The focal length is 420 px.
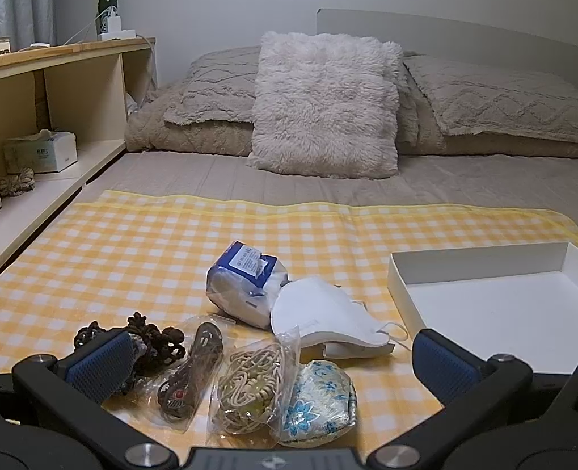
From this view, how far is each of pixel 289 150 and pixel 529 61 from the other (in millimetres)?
1143

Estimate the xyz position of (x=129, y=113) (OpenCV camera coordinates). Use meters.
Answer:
(-0.496, -0.380, 1.220)

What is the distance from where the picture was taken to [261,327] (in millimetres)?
476

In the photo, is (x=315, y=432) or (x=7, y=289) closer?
(x=315, y=432)

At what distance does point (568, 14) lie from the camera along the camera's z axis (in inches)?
50.44

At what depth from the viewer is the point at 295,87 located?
0.972 meters

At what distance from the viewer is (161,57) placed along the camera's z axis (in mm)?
1355

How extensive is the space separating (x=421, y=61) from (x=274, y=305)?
115.2 centimetres

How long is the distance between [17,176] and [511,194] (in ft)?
3.598

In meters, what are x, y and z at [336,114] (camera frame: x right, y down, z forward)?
(0.111, -0.280, 0.956)

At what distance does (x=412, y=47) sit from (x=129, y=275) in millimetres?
1275

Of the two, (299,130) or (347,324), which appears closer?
(347,324)

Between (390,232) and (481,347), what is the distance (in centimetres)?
31.7

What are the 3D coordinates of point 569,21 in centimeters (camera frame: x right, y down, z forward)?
(116.3, -87.1, 129.5)

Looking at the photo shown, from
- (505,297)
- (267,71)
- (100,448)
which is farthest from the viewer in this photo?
(267,71)

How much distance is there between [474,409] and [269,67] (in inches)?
40.80

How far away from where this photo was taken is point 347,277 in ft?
1.967

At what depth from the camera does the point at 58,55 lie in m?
0.672

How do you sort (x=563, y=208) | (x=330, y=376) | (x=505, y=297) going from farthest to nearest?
1. (x=563, y=208)
2. (x=505, y=297)
3. (x=330, y=376)

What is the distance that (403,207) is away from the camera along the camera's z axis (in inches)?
32.07

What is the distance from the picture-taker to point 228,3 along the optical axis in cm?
128.1

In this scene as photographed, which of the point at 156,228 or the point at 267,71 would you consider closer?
the point at 156,228

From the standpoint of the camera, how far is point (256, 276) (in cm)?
48.2
